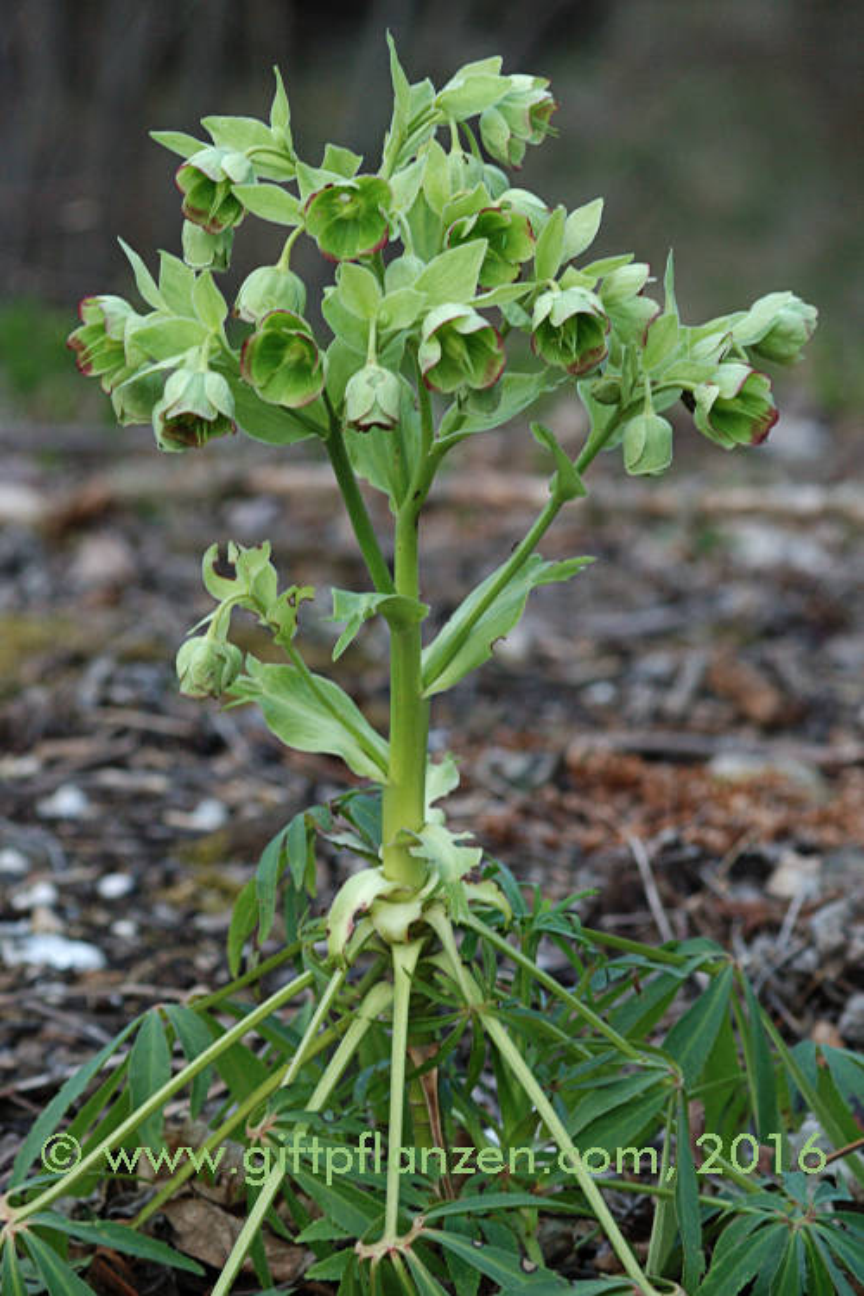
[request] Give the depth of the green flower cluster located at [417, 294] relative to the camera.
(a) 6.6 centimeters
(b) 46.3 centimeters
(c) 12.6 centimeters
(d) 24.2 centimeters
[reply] b
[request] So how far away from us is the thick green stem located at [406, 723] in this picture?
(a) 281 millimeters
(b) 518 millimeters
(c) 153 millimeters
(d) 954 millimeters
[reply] b
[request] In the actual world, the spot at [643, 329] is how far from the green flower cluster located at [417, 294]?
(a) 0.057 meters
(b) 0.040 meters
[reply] a
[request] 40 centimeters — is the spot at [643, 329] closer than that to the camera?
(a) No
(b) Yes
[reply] a
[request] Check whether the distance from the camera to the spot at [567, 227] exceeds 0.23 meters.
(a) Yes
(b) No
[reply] a
